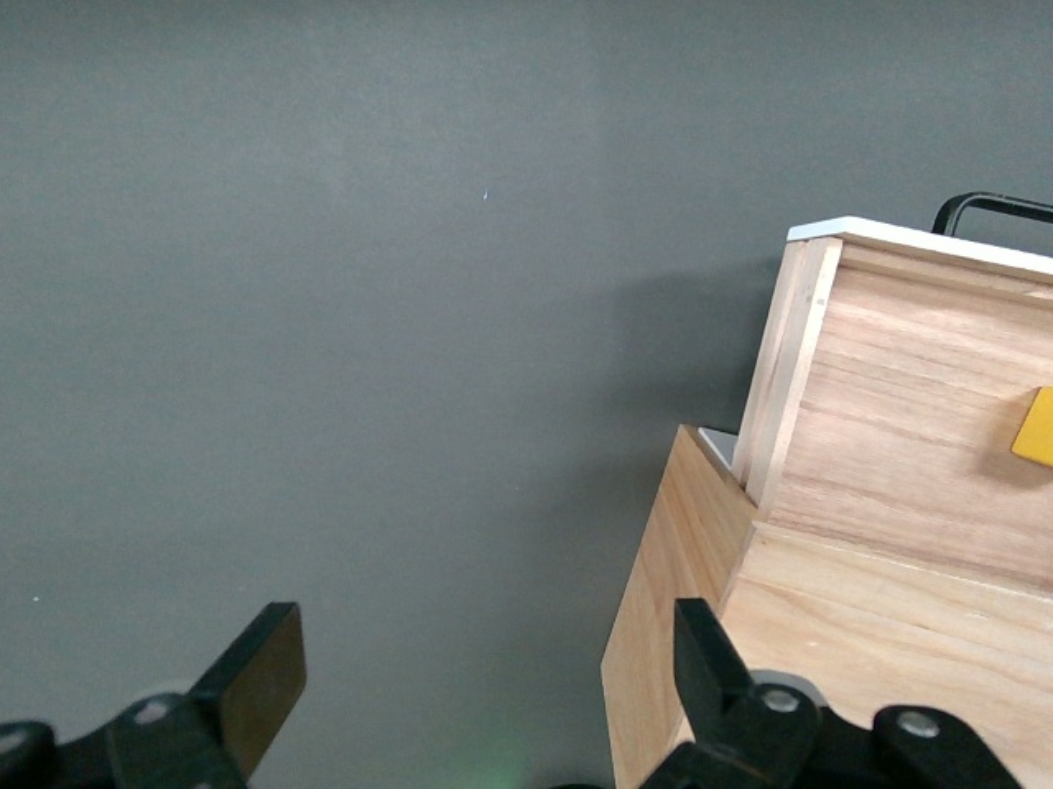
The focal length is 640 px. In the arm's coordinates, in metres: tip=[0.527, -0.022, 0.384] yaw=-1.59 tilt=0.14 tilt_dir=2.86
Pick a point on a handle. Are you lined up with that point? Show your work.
Handle: pixel (989, 201)
Going straight down, the gripper lands at: (536, 370)
Gap right in the picture ≈ 0.276 m
Gap up in the picture ≈ 0.123 m
Picture right, in the arm's axes = (cos(yaw), sin(yaw)) = (cos(-1.59), sin(-1.59)) = (-0.019, -1.000)
Picture up, in the arm's axes = (-sin(yaw), cos(yaw)) = (1.000, -0.019)
Move = gap right × picture right + gap up × picture up = 0.276 × (-0.019, -1.000) + 0.123 × (1.000, -0.019) = (0.118, -0.278) m
New position = tip + move = (0.527, -0.022) + (0.118, -0.278) = (0.645, -0.300) m
Distance to move = √(0.118² + (-0.278)²) = 0.302 m
Lined up (within 0.02 m)? 0.302 ≥ 0.02, so no
